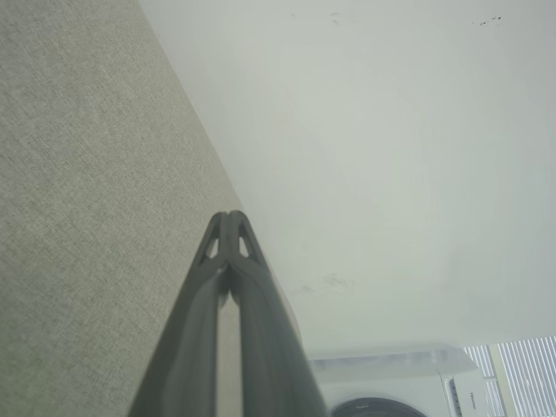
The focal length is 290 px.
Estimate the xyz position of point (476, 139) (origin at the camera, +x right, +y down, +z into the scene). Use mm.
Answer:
(413, -144, 625)

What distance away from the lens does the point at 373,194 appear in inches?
28.93

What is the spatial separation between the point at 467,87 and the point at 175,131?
0.559 meters

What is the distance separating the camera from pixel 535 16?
473 mm

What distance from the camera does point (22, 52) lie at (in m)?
0.142

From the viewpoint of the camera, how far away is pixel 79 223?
0.523 feet

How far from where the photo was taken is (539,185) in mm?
674

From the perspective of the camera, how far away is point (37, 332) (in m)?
0.129

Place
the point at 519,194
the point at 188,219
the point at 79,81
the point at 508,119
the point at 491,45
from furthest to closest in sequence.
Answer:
the point at 519,194 → the point at 508,119 → the point at 491,45 → the point at 188,219 → the point at 79,81

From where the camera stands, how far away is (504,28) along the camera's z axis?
1.605ft

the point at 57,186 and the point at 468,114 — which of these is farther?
the point at 468,114

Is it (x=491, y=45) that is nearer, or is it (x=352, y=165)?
(x=491, y=45)

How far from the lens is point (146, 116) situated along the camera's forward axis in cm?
24.7

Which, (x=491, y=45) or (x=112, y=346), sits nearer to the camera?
(x=112, y=346)

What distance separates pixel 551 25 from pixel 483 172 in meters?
0.293

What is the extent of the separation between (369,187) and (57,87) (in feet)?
2.192

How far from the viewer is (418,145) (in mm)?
649

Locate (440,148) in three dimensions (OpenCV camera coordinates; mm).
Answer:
(351, -131, 649)

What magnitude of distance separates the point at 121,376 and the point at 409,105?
644mm

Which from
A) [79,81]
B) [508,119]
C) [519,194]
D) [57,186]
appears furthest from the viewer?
[519,194]

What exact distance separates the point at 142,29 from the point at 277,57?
31.9 centimetres

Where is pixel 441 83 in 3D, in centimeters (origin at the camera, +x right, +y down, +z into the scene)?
(31.3, -24.0, 56.7)

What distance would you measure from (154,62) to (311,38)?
1.137 feet
